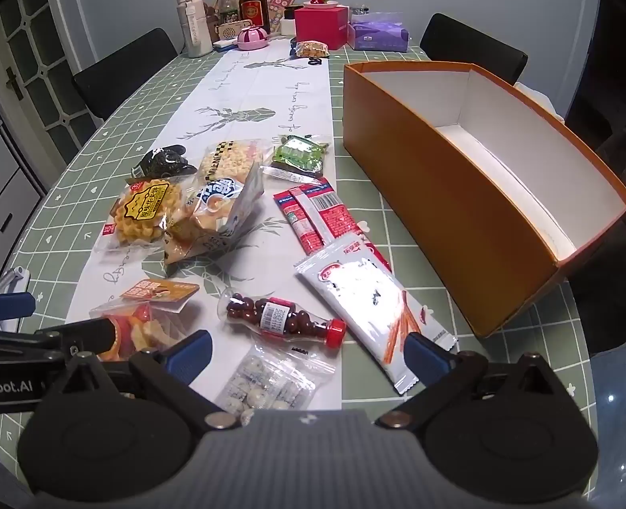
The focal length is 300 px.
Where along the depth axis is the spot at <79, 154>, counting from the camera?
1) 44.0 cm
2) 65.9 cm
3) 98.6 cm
1
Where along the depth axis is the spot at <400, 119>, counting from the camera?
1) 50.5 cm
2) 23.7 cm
2
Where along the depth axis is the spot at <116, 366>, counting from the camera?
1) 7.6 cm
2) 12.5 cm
1
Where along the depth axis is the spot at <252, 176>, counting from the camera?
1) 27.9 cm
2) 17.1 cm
1
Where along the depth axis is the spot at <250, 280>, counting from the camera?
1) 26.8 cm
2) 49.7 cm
1
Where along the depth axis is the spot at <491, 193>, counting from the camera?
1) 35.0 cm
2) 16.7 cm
2
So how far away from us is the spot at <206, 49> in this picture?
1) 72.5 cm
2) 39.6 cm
1
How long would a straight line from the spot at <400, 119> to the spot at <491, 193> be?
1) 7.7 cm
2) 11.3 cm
2
